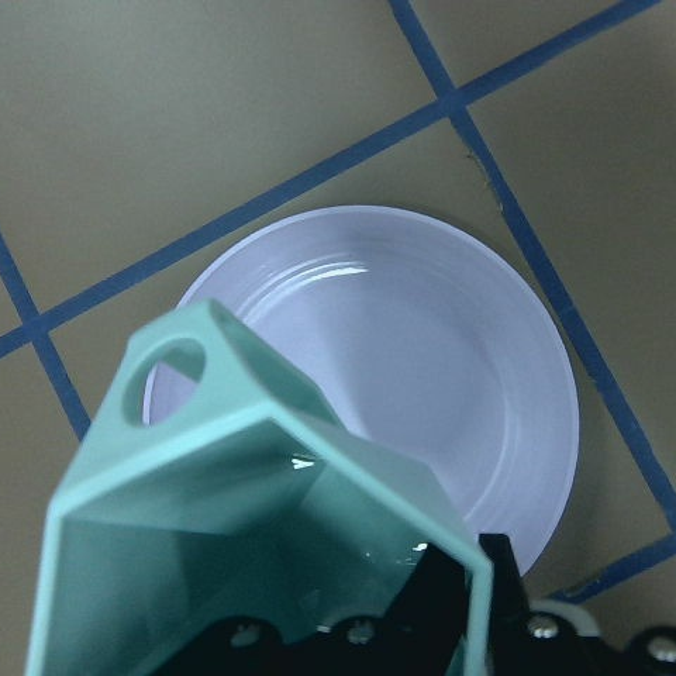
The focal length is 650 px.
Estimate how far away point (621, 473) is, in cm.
31.3
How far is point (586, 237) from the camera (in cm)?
31.5
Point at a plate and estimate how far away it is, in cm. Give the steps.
Location: (431, 348)
Endpoints: (271, 227), (575, 464)
Span in the image = √((575 - 271)² + (464 - 227)²) = 385 px
Actual span ≈ 17.4 cm
Distance from the camera = focal length · actual span / span in the image = 650 · 17.4 / 385 = 29.4 cm
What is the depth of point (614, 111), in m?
0.32
